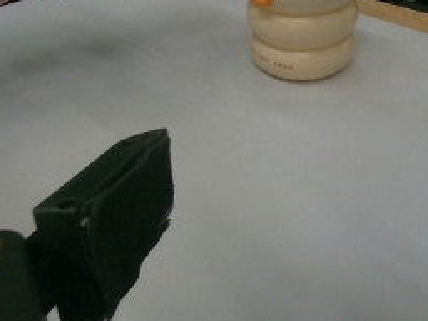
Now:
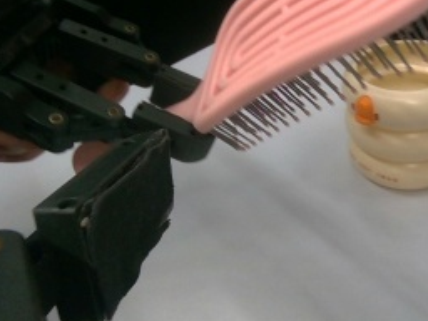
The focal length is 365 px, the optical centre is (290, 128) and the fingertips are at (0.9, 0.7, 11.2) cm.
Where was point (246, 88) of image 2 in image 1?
out of view
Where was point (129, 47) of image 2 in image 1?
out of view
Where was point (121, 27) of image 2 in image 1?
out of view
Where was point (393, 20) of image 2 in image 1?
out of view
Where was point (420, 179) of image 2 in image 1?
[313, 68]
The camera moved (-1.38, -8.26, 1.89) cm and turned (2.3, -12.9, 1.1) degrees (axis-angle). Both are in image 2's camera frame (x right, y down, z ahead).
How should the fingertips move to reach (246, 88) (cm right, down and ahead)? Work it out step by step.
Match in image 1: out of view, so can't triangulate
Estimated depth ~ 13.7 cm
Right of the camera = (x - centre x) * depth / focal length = (246 - 290) * 13.7 / 365 = -1.7 cm
Down from the camera = (y - centre y) * depth / focal length = (88 - 128) * 13.7 / 365 = -1.5 cm
Offset = (right, down, depth) - fingertips = (-1.7, -1.5, 13.7) - (0.9, 0.7, 11.2) = (-2.6, -2.2, 2.5) cm
Would closing now pinch that exact spot? no
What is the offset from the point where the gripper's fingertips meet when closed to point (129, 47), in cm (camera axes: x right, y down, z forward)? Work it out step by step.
Match in image 1: out of view, so can't triangulate
Estimated depth ~ 18.7 cm
Right of the camera = (x - centre x) * depth / focal length = (129 - 290) * 18.7 / 365 = -8.2 cm
Down from the camera = (y - centre y) * depth / focal length = (47 - 128) * 18.7 / 365 = -4.1 cm
Offset = (right, down, depth) - fingertips = (-8.2, -4.1, 18.7) - (0.9, 0.7, 11.2) = (-9.1, -4.8, 7.5) cm
Would closing now pinch that exact spot? no
